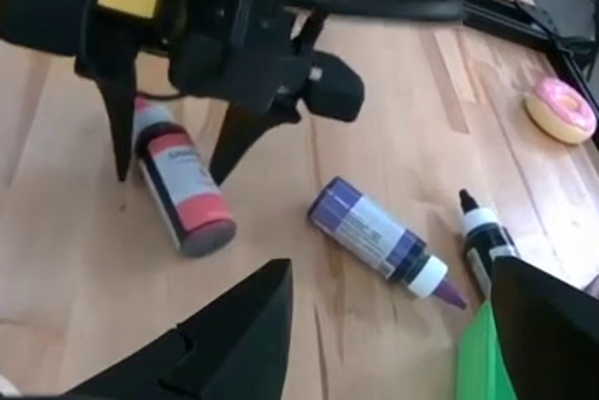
With x increasing toward the image's left edge, which of the black bottle at pixel (491,239) or the purple bottle at pixel (382,239) has the larger x?
the purple bottle
From the camera's angle, does the black bottle at pixel (491,239) head right if it's pushed at the purple bottle at pixel (382,239)?
no
